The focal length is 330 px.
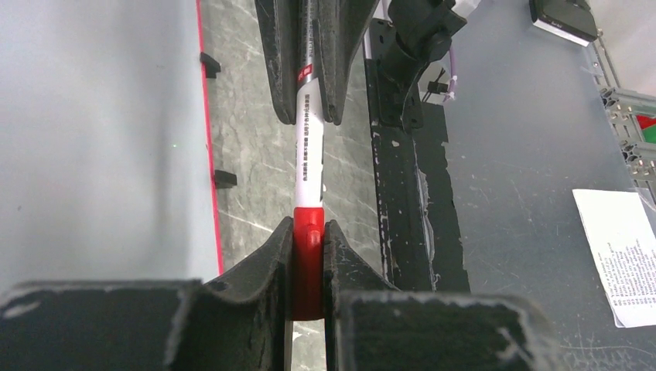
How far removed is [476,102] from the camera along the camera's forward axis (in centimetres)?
55.0

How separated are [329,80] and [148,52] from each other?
0.944 ft

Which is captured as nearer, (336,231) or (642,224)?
(336,231)

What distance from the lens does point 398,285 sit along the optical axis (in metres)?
0.404

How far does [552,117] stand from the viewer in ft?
1.946

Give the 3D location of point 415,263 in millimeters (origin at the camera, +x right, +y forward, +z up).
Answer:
(112, 419, -95)

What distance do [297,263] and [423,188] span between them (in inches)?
14.75

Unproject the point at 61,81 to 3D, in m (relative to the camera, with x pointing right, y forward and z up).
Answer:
(-0.182, 0.226, 0.073)

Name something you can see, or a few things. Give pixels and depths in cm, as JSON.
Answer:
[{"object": "red cap", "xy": [308, 256], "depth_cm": 11.4}]

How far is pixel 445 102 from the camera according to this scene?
1.742 ft

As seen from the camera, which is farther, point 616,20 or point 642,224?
point 616,20

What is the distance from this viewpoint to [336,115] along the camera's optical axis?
11.9cm

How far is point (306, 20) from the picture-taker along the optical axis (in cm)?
11.3

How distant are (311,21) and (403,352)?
109mm

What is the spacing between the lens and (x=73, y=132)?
224 mm

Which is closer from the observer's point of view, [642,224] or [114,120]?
[114,120]

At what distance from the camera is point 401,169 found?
46.3 centimetres

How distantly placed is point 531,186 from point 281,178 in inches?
15.41
